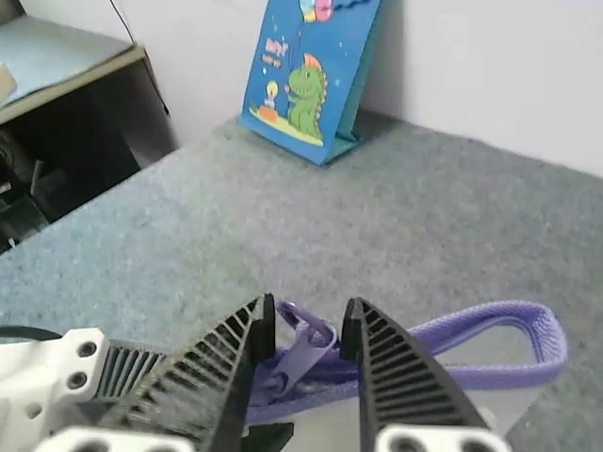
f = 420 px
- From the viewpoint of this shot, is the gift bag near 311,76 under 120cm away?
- Yes
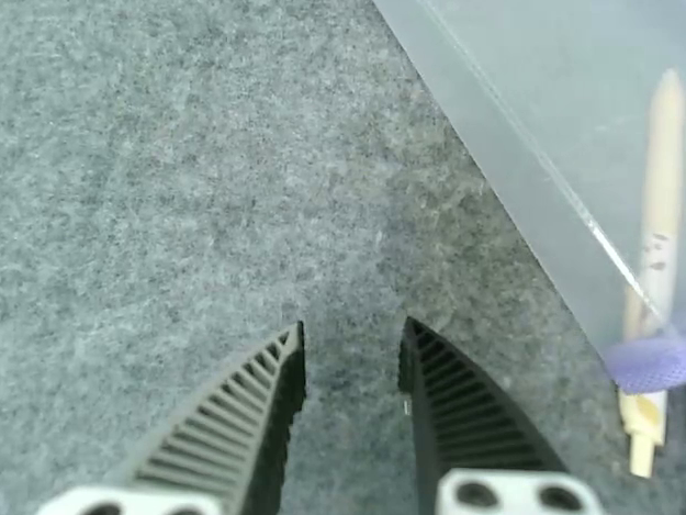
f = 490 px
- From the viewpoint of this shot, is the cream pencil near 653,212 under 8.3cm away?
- No
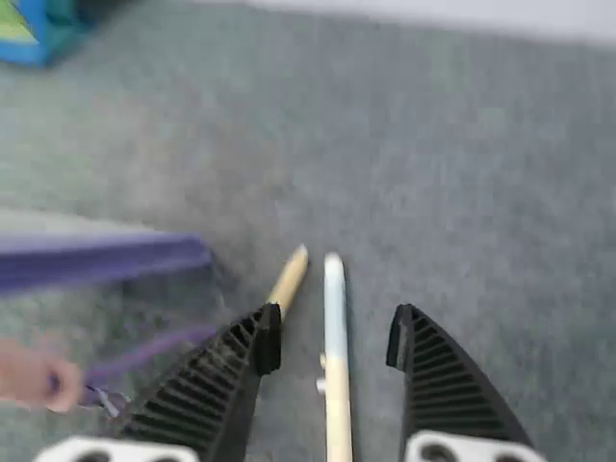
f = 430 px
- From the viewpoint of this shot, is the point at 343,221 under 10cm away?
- No
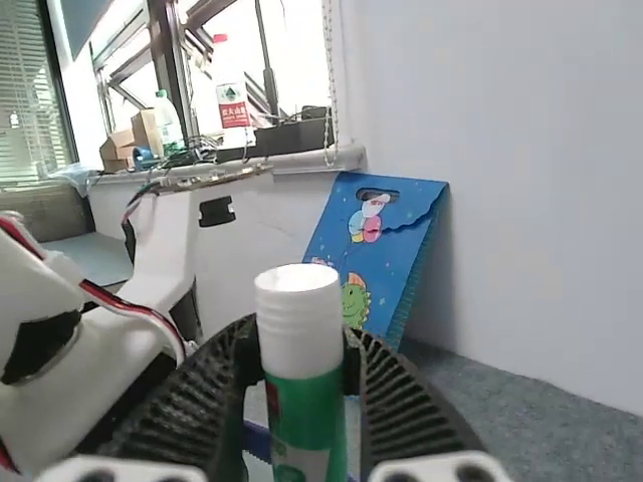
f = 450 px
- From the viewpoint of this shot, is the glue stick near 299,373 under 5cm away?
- No
